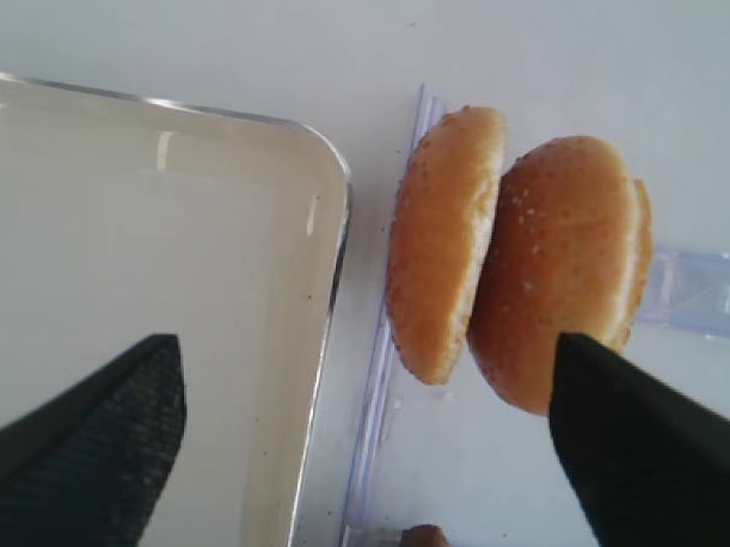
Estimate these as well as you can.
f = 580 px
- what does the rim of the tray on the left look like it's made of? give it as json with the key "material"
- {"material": "metal"}
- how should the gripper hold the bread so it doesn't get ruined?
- gently, without squashing it
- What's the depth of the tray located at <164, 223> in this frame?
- about 9.9 inches
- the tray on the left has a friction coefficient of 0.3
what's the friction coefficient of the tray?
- 0.3
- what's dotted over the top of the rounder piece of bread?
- small pale specks, like sesame seeds
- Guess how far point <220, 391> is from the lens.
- about 10.3 inches
